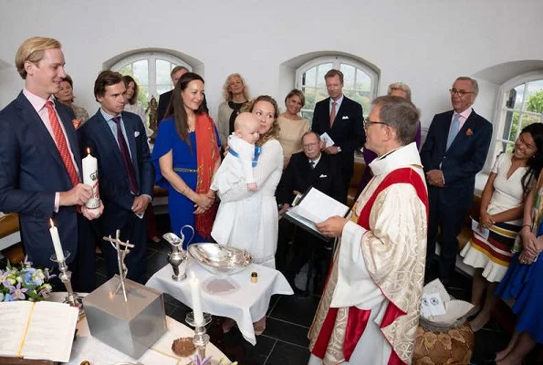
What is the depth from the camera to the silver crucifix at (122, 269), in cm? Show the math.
Opposite edges: (112, 236), (126, 302)
Physical size across the line of sight ≈ 27.5 cm
Size in pixels = √((126 - 112)² + (302 - 236)²) = 67 px
Focal length ≈ 390 px
Depth = focal length × physical size / size in pixels = 390 × 27.5 / 67 = 160.1 cm
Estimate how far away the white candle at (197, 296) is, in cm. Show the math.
Opposite edges: (192, 271), (199, 327)
Physical size across the line of sight ≈ 18.2 cm
Size in pixels = √((199 - 192)² + (327 - 271)²) = 56 px
Depth = focal length × physical size / size in pixels = 390 × 18.2 / 56 = 126.8 cm
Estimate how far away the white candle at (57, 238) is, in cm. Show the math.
Opposite edges: (50, 218), (61, 262)
Physical size across the line of sight ≈ 18.4 cm
Size in pixels = √((61 - 50)² + (262 - 218)²) = 45 px
Depth = focal length × physical size / size in pixels = 390 × 18.4 / 45 = 159.5 cm
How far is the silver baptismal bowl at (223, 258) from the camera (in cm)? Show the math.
Opposite edges: (187, 248), (250, 264)
Physical size across the line of sight ≈ 38.2 cm
Size in pixels = √((250 - 187)² + (264 - 248)²) = 65 px
Depth = focal length × physical size / size in pixels = 390 × 38.2 / 65 = 229.2 cm
